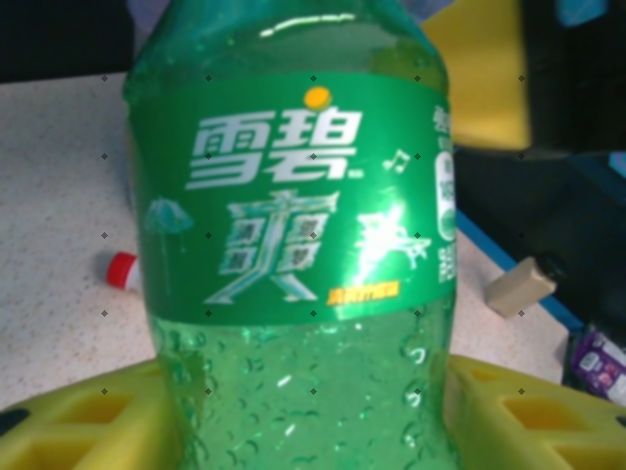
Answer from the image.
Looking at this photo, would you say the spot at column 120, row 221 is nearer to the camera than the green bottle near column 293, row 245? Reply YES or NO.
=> NO
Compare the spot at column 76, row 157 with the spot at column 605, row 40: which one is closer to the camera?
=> The spot at column 605, row 40
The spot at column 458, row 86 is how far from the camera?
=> About 12.0cm
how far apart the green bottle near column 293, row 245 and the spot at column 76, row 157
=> About 42.5cm
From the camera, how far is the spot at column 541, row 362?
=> About 52.0cm
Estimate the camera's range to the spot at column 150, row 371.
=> About 7.9cm
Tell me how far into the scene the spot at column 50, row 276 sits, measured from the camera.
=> About 30.9cm
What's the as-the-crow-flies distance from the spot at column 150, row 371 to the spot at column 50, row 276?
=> About 29.3cm
